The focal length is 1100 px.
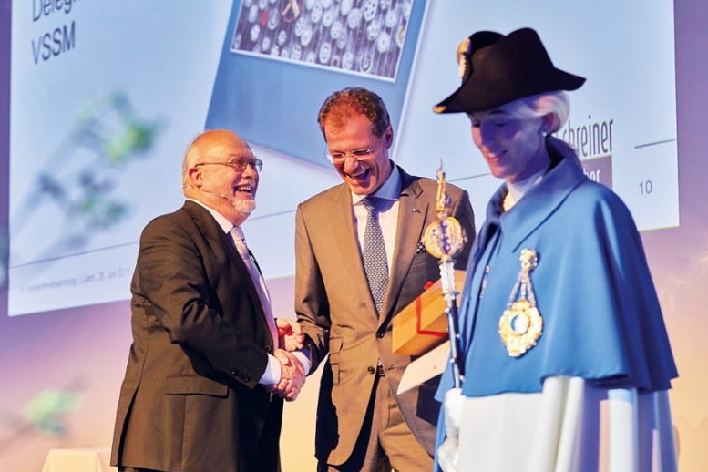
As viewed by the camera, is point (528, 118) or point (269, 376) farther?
point (269, 376)

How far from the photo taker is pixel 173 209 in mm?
5171

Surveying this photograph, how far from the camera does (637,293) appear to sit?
2009 mm

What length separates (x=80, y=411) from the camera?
5702 mm

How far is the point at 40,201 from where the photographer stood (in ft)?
19.7

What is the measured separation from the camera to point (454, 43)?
4023 millimetres

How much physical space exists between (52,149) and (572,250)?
4.46 metres

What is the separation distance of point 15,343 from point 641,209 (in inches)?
157

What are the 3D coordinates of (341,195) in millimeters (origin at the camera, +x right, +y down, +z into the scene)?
(-38, -119, 3239)

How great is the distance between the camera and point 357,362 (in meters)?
3.03

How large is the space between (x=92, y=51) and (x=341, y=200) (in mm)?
3013

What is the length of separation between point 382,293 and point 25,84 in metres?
3.81

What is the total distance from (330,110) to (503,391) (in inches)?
54.0

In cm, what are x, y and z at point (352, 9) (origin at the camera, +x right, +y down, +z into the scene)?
(-1, -89, 433)

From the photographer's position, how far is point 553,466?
195 cm

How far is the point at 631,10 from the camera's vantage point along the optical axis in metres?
3.46

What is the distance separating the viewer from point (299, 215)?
332 cm

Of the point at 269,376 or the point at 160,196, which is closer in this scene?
the point at 269,376

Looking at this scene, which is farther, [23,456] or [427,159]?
[23,456]

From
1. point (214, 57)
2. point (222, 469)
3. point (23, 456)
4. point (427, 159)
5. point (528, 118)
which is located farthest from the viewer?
point (23, 456)

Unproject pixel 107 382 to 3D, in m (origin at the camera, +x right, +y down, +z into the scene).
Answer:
(-1.25, 0.74, 5.56)

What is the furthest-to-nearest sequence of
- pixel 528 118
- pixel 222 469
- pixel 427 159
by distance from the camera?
pixel 427 159, pixel 222 469, pixel 528 118

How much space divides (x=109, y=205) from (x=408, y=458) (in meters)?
3.07
